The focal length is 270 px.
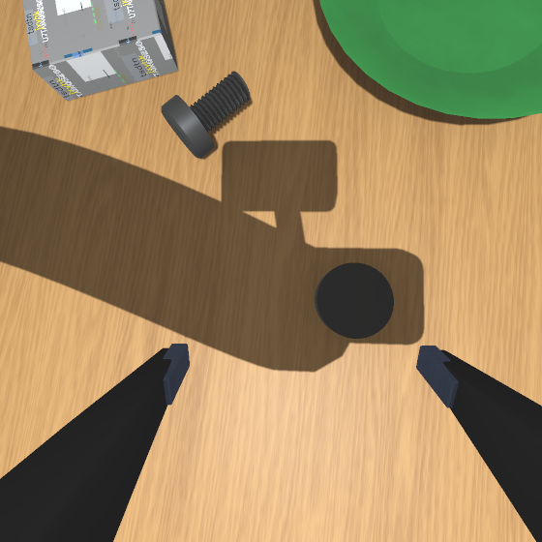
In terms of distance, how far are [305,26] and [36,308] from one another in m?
0.290

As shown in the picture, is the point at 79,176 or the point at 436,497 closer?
the point at 436,497

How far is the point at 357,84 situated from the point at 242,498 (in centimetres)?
29.6

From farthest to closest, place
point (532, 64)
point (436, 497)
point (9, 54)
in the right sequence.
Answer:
point (9, 54), point (532, 64), point (436, 497)

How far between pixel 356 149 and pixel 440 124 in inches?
2.45

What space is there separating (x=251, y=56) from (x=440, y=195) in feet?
0.574

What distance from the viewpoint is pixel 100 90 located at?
211 millimetres

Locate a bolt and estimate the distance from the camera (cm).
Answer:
[206,113], 17.8 cm

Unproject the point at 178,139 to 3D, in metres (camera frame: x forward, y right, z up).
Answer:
(0.205, -0.069, 0.098)

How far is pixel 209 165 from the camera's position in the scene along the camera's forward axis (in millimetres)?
201

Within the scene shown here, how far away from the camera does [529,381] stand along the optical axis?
0.569 ft

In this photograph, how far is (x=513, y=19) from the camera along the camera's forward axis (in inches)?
7.76

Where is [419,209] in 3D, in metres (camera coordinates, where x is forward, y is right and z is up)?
(0.189, 0.103, 0.043)

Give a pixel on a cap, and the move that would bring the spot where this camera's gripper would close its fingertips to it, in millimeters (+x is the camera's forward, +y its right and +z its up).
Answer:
[354,300], offset (74, 41, 12)

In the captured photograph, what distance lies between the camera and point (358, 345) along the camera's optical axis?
0.596 feet

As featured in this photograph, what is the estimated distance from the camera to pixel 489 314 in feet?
0.588

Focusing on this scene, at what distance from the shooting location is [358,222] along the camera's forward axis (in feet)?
0.626

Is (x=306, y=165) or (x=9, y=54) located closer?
(x=306, y=165)

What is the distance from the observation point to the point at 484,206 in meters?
0.187
